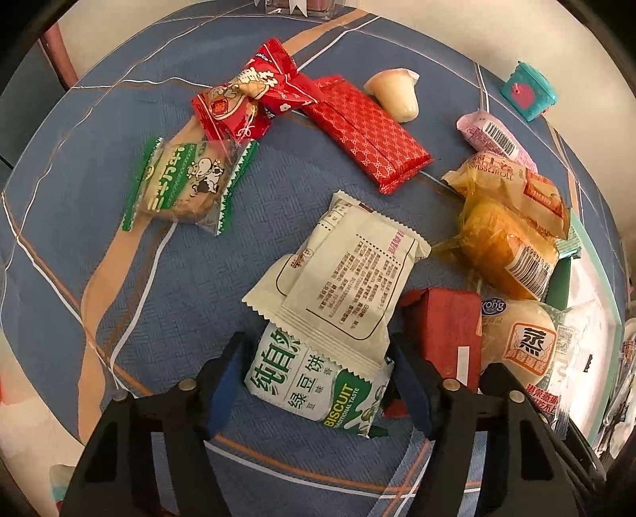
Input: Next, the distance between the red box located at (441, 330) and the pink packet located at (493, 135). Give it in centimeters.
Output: 17.5
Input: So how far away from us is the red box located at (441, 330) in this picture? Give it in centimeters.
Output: 10.7
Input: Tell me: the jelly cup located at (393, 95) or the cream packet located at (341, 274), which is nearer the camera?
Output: cream packet
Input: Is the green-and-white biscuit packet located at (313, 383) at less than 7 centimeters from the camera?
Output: No
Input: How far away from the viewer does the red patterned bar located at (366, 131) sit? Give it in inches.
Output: 5.8
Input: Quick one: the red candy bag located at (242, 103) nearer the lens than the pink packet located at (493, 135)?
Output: Yes
